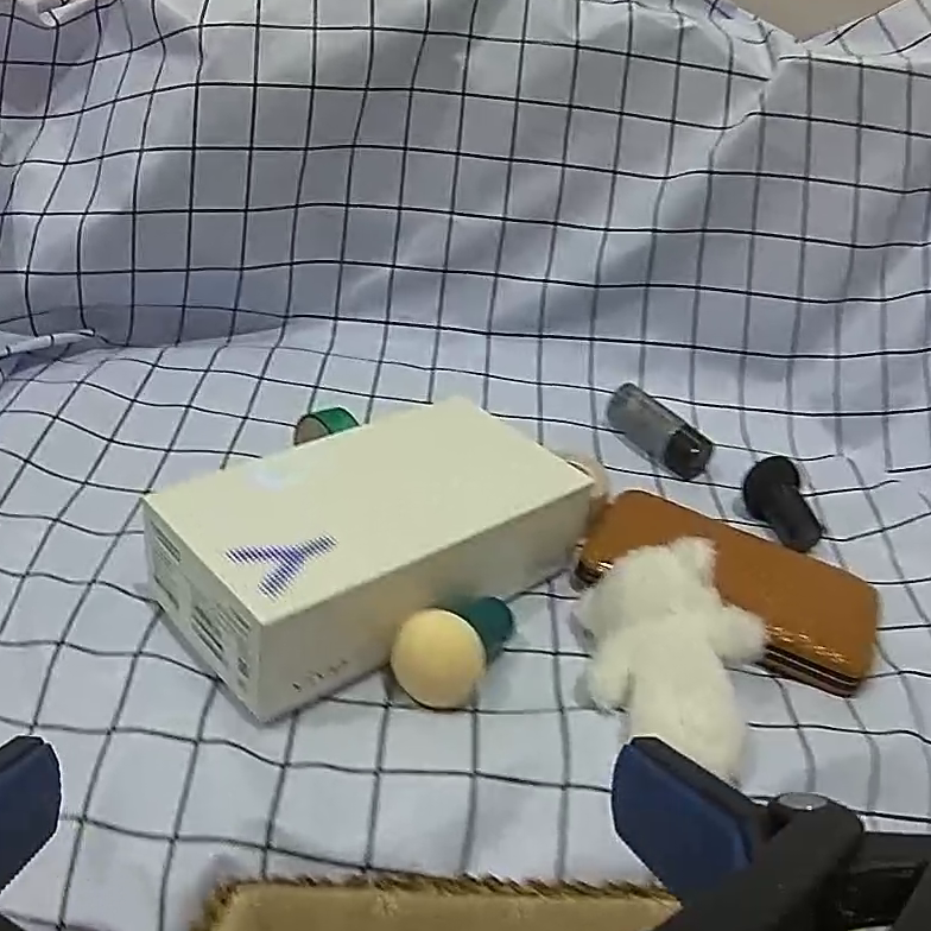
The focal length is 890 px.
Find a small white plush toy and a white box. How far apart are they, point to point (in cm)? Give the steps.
Small white plush toy: at (660, 626), depth ≈ 33.7 cm
White box: at (290, 567), depth ≈ 32.7 cm
Difference across the image ≈ 14.8 cm
Depth difference = 33.7 - 32.7 = 1.0 cm
Distance = √(difference across the image² + depth difference²) = √(14.8² + 1.0²) = 14.8 cm
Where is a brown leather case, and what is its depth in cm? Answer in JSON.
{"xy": [818, 609], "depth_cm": 37.4}
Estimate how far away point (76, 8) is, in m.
0.50
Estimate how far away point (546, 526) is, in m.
0.38
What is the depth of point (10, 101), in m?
0.53
